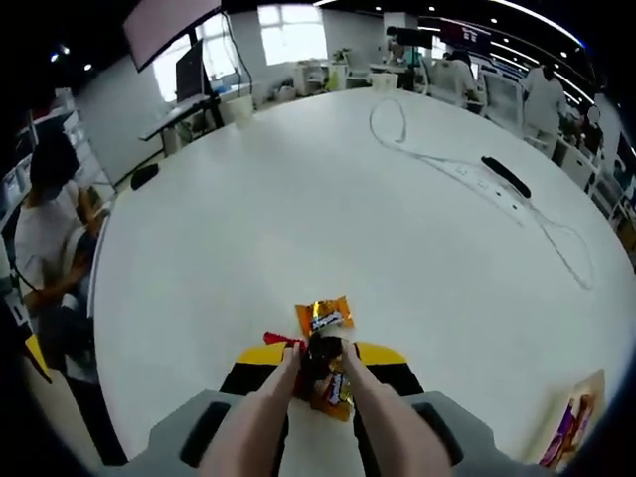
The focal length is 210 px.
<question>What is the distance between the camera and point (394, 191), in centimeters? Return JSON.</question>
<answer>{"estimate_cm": 24.4}</answer>
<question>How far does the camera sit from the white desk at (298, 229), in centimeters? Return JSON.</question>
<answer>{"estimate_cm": 21.9}</answer>
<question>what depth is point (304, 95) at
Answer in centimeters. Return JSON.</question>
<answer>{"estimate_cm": 362.0}</answer>
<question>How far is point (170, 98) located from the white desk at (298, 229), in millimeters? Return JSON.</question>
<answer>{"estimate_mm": 4342}</answer>
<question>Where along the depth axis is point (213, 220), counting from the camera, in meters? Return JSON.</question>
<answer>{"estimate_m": 0.245}</answer>
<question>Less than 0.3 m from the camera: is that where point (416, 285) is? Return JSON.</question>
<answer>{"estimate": true}</answer>
